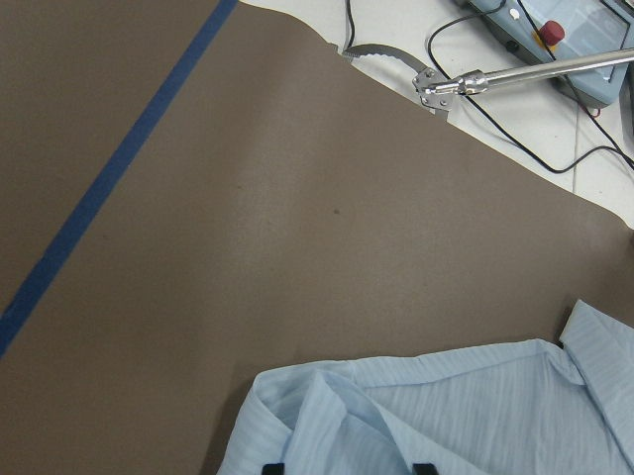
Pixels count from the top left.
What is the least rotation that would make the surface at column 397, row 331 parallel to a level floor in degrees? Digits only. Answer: 0
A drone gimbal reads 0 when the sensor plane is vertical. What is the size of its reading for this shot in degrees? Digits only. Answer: 59
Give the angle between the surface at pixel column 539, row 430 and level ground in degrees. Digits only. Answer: 2
